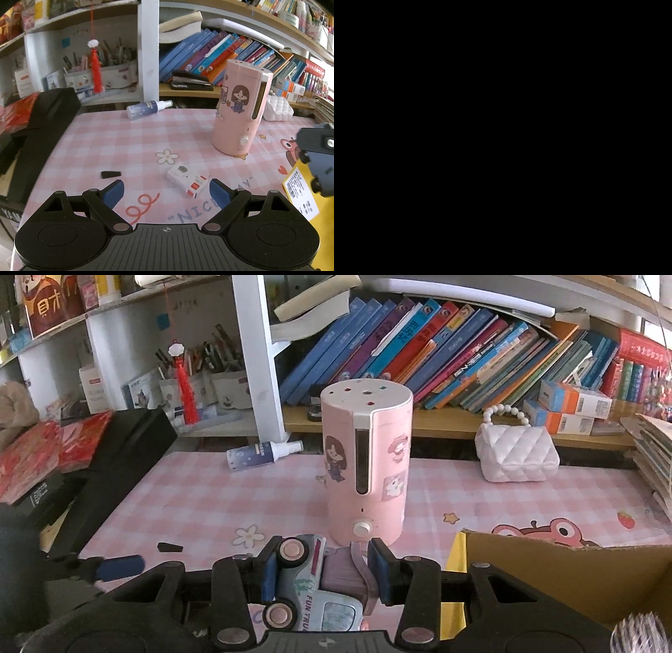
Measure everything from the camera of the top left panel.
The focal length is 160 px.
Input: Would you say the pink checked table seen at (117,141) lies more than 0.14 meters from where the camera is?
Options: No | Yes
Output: Yes
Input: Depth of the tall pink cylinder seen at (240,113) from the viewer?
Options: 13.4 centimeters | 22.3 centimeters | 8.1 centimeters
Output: 22.3 centimeters
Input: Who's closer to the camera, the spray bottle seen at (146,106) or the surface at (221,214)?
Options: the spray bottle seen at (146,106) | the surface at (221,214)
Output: the surface at (221,214)
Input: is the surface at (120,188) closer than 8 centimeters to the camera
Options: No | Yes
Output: No
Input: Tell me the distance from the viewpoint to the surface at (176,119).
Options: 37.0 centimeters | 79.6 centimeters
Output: 37.0 centimeters
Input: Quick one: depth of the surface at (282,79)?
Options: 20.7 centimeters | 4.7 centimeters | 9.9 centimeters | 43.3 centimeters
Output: 43.3 centimeters
